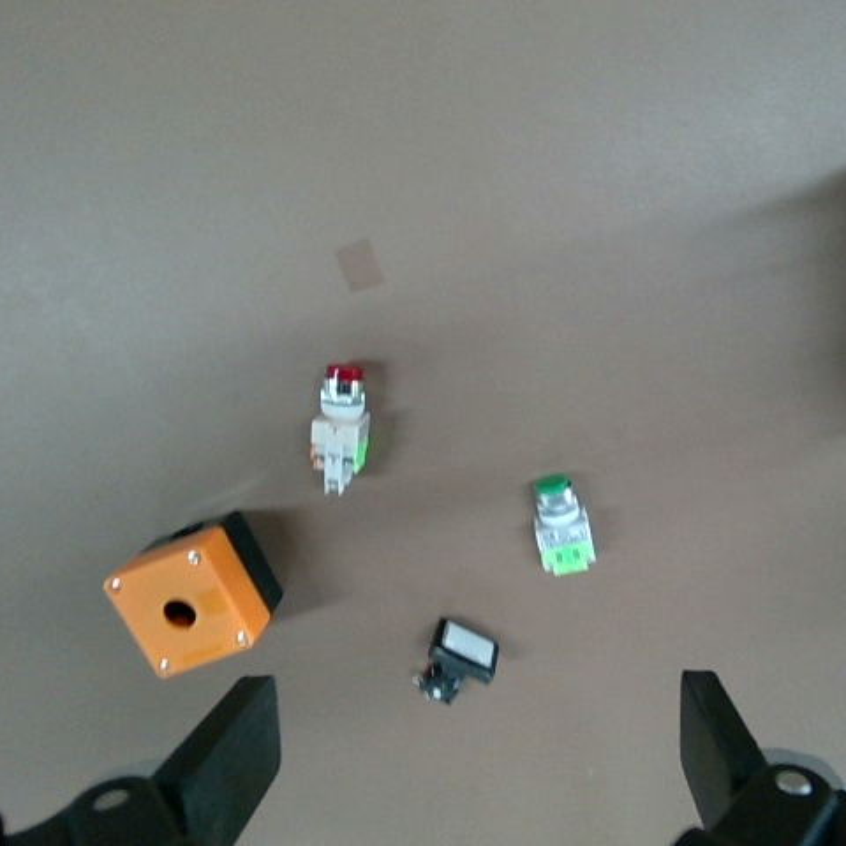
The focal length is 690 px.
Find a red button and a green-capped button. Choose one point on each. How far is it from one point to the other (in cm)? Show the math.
Red button: at (339, 429), depth ~ 43.8 cm
Green-capped button: at (561, 526), depth ~ 46.7 cm
Difference across the image ~ 15.8 cm
Depth difference = 46.7 - 43.8 = 2.9 cm
Distance = sqrt(difference across the image**2 + depth difference**2) = sqrt(15.8**2 + 2.9**2) = 16.1 cm
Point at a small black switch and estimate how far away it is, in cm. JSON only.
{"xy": [457, 654], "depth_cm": 48.8}
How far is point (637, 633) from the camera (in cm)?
52.3
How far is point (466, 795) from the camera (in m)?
0.564
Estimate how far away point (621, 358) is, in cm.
46.2
